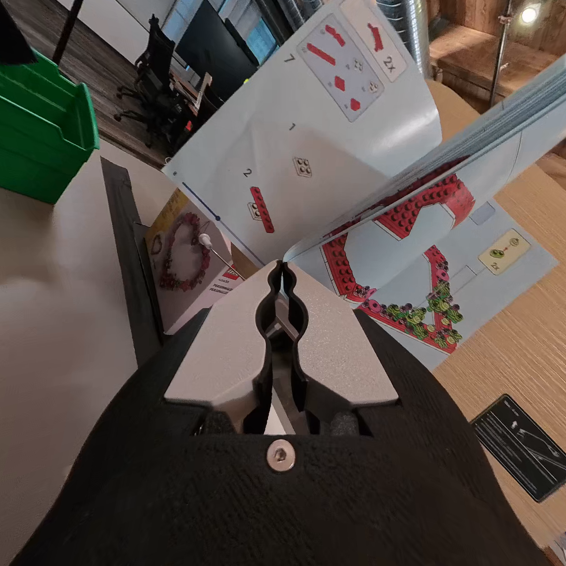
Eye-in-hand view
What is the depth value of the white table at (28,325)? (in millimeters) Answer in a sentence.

The white table at (28,325) appears at a camera distance of 212 mm.

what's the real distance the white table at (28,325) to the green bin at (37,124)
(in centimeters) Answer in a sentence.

Taking depth into account, the white table at (28,325) and the green bin at (37,124) are 20.0 cm apart.

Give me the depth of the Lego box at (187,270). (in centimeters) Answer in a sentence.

Seen from the camera, the Lego box at (187,270) lies at a depth of 30.3 cm.

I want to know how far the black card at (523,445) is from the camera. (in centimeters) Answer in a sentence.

The black card at (523,445) sits 18.1 cm from the camera.

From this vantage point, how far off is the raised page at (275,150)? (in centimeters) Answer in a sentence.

The range from the camera to the raised page at (275,150) is 17.9 cm.

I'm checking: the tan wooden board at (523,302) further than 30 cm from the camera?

no

